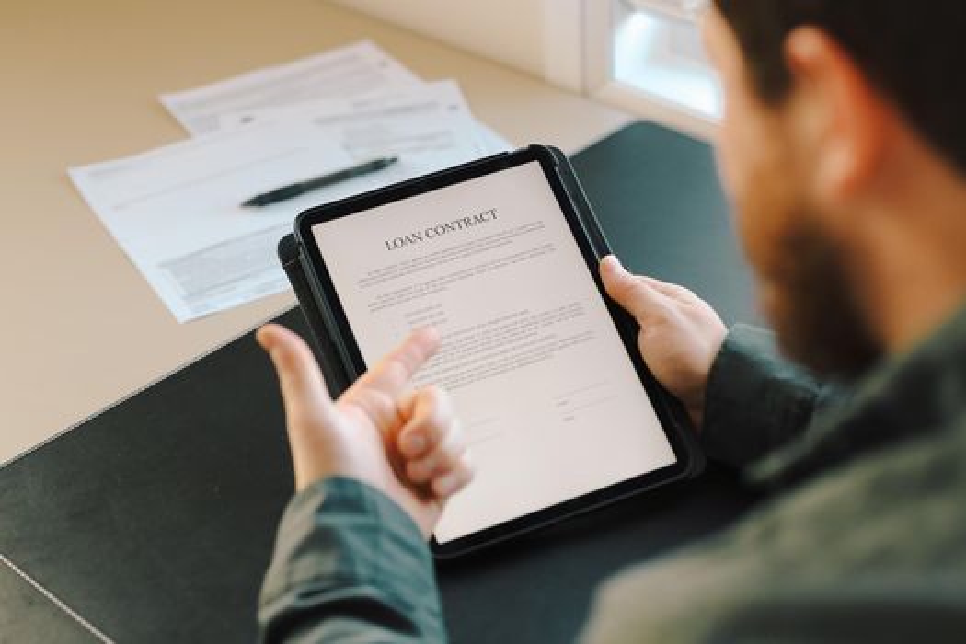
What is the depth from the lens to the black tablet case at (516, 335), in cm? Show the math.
Opposite edges: (416, 177), (548, 507)
True span across the view: about 24.2 cm
Span in pixels = sqrt((548 - 416)^2 + (507 - 177)^2) = 355 px
Focal length: about 1370 px
Depth = focal length * true span / span in pixels = 1370 * 24.2 / 355 = 93.4 cm
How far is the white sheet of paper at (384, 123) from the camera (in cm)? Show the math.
Opposite edges: (220, 128), (485, 125)
True span across the view: about 26.2 cm
Span in pixels = sqrt((485 - 220)^2 + (128 - 125)^2) = 265 px
Depth = focal length * true span / span in pixels = 1370 * 26.2 / 265 = 135.4 cm
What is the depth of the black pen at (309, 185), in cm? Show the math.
Opposite edges: (241, 207), (397, 158)
True span across the view: about 14.7 cm
Span in pixels = sqrt((397 - 241)^2 + (207 - 158)^2) = 164 px
Depth = focal length * true span / span in pixels = 1370 * 14.7 / 164 = 122.8 cm
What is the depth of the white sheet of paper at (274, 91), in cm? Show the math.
Opposite edges: (169, 114), (398, 60)
True span across the view: about 24.1 cm
Span in pixels = sqrt((398 - 169)^2 + (114 - 60)^2) = 235 px
Depth = focal length * true span / span in pixels = 1370 * 24.1 / 235 = 140.5 cm
